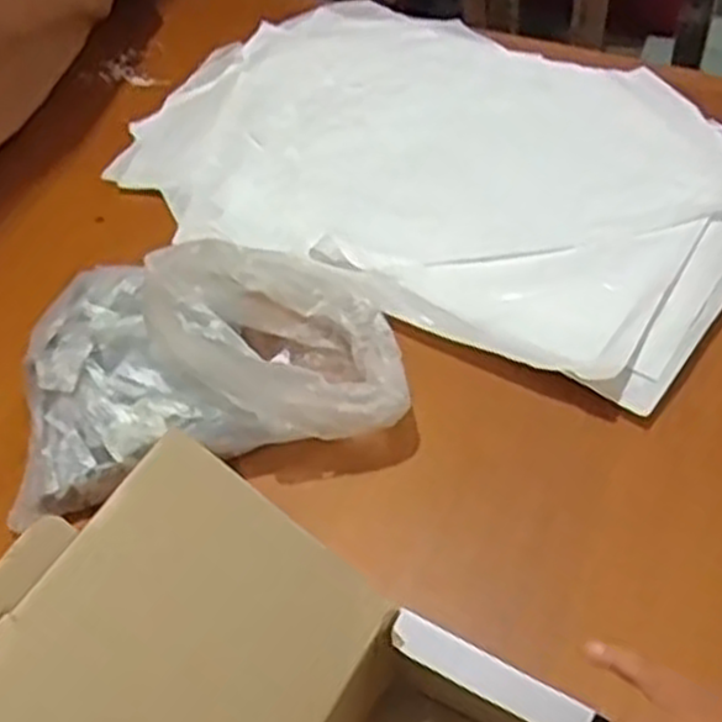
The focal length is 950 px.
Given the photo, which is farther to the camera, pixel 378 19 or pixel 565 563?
pixel 378 19

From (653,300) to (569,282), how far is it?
0.063 metres

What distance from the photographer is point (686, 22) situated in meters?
1.679

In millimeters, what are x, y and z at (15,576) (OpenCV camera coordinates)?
(-145, 91, 401)

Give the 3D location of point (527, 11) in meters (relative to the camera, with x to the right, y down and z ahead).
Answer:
(0.322, -0.672, 1.868)

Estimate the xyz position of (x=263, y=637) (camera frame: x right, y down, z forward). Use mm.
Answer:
(-48, 137, 465)

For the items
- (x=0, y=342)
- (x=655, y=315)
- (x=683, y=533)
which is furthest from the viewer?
(x=0, y=342)

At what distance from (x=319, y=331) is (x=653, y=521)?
0.270 m

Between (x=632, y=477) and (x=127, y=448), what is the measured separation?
13.25 inches

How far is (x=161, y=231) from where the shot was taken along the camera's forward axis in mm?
808

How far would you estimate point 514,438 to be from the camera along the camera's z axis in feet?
2.148

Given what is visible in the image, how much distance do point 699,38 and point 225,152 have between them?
1238 millimetres

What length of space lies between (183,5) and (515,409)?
24.45 inches

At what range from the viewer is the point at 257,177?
2.651ft

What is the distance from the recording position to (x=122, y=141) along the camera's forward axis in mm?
900

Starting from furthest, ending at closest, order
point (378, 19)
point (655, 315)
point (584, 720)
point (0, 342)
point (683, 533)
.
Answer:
point (378, 19), point (0, 342), point (655, 315), point (683, 533), point (584, 720)

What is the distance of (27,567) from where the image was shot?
1.328 feet

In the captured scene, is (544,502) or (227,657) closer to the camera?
(227,657)

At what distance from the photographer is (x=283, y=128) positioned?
842 millimetres

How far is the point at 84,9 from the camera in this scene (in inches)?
37.51

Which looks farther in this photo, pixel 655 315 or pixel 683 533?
pixel 655 315

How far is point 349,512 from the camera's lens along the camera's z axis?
0.644 m

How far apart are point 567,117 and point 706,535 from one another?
41.6cm
